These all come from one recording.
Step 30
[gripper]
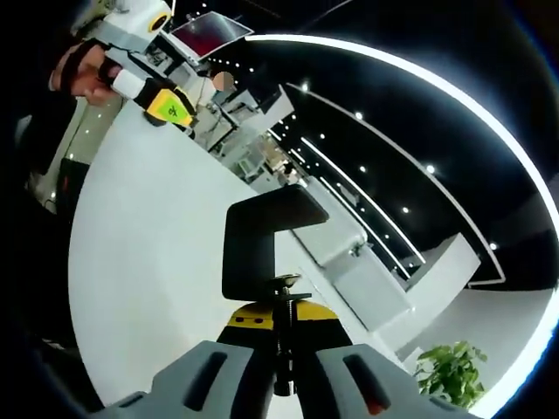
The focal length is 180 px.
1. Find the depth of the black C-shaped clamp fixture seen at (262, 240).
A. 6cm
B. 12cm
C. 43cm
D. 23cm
B. 12cm
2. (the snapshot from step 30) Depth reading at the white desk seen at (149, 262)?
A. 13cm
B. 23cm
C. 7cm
A. 13cm
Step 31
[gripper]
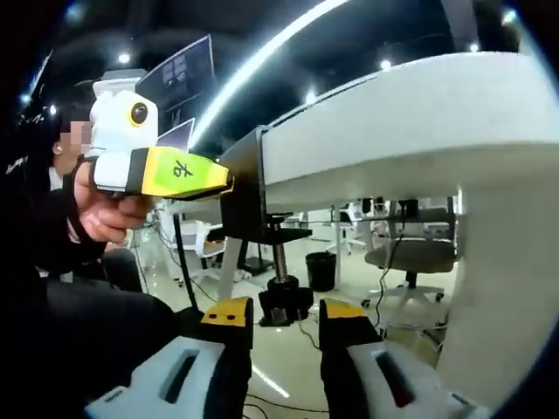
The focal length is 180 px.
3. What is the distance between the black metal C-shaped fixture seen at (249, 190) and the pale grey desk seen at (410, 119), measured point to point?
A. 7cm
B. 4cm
A. 7cm
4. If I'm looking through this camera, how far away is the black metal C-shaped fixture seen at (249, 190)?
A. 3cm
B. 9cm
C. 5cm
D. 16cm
B. 9cm
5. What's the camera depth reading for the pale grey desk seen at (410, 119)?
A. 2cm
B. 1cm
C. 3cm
C. 3cm
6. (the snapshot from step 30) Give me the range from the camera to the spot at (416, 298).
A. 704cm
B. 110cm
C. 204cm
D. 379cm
C. 204cm
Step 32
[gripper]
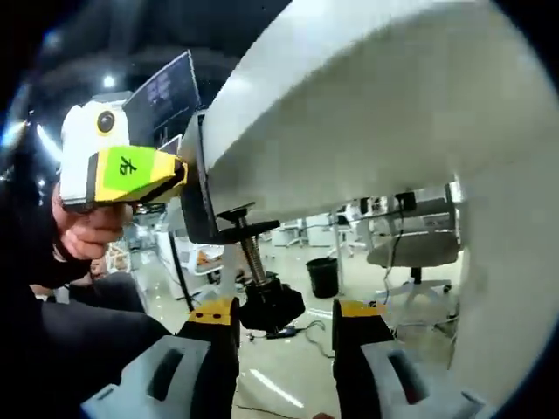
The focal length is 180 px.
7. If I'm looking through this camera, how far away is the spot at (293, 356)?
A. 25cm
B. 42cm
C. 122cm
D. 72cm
D. 72cm
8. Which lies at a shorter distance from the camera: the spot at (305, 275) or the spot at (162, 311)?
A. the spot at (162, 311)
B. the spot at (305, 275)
A. the spot at (162, 311)
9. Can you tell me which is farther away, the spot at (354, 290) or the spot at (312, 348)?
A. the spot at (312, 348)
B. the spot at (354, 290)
B. the spot at (354, 290)
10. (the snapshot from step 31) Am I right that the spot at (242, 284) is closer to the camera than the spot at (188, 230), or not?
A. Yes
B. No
B. No
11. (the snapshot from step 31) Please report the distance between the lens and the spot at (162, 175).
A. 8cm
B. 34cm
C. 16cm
A. 8cm
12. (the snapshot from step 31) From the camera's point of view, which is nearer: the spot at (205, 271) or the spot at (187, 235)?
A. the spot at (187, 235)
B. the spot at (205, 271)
A. the spot at (187, 235)
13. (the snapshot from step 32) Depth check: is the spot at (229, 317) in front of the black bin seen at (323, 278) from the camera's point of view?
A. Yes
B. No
A. Yes
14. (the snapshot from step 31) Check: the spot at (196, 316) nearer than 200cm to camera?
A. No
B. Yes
B. Yes
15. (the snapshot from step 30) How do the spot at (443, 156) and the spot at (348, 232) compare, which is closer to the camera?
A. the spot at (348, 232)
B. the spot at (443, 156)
A. the spot at (348, 232)
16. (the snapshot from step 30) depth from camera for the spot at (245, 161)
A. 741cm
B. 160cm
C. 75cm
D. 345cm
D. 345cm
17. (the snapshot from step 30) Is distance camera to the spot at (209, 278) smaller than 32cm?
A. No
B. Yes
B. Yes
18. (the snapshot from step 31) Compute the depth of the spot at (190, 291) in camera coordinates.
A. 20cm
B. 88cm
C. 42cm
B. 88cm
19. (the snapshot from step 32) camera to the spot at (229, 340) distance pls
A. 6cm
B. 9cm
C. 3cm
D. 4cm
A. 6cm
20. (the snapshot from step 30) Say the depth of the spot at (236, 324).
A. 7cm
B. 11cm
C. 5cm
A. 7cm
